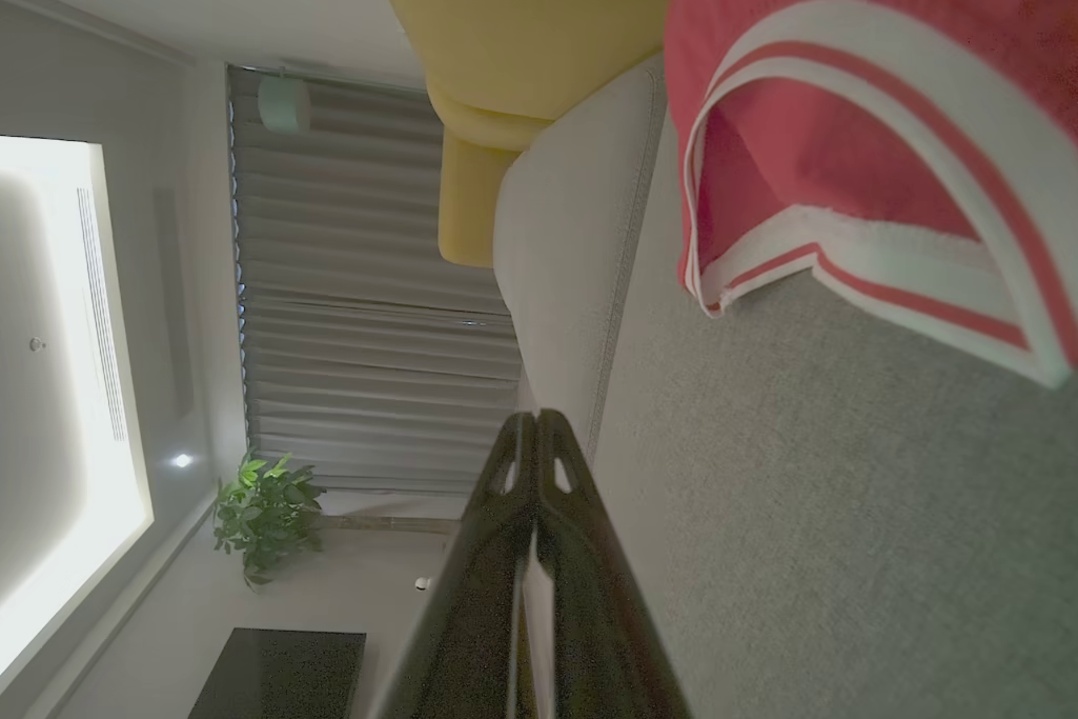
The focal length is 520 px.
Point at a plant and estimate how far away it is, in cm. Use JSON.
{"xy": [265, 500], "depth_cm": 330.4}
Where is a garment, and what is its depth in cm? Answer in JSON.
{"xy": [938, 116], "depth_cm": 9.9}
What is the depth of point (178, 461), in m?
3.472
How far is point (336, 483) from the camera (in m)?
4.108
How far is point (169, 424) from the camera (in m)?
3.317
